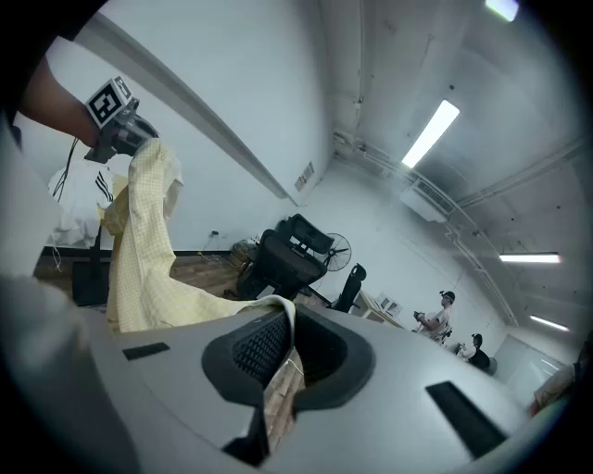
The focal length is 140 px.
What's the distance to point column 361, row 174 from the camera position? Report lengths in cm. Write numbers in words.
Three hundred eight centimetres
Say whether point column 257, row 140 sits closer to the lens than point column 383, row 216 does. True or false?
True
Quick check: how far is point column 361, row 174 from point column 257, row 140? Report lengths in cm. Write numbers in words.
Two hundred seventy-three centimetres
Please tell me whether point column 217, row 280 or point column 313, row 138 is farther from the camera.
Point column 313, row 138
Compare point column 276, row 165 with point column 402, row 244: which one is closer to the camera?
Point column 276, row 165
